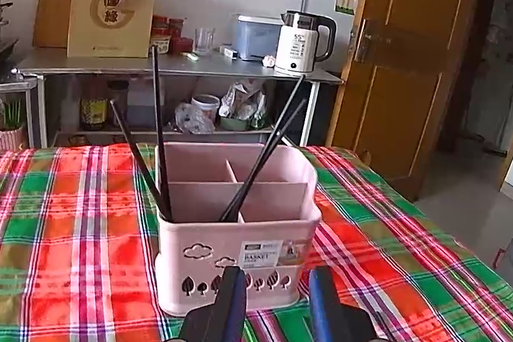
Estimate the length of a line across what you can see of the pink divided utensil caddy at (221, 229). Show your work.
Physical span ≈ 13.9 cm
Endpoints: (159, 228), (314, 231)
Span in the image = √((314 - 159)² + (231 - 228)²) = 155 px
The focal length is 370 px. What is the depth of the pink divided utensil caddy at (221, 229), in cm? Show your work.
Depth = focal length × physical span / span in the image = 370 × 13.9 / 155 = 33.2 cm
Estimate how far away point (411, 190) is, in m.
2.156
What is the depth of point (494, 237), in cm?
207.4
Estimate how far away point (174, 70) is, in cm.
117.0
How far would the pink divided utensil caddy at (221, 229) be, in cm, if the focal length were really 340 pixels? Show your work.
Depth = focal length × physical span / span in the image = 340 × 13.9 / 155 = 30.5 cm
